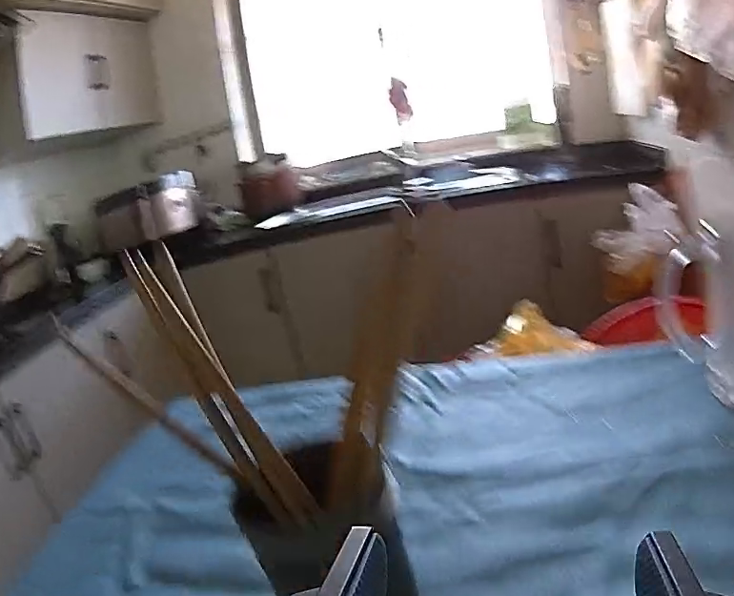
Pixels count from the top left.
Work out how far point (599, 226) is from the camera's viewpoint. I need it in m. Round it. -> 1.4 m.
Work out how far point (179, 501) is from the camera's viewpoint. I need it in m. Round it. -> 0.5 m.
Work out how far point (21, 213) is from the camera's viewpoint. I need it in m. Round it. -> 1.8 m.
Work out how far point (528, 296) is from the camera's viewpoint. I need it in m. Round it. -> 1.5 m.
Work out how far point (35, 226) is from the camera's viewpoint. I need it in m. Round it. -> 1.8 m.
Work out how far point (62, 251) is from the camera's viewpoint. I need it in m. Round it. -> 1.8 m.
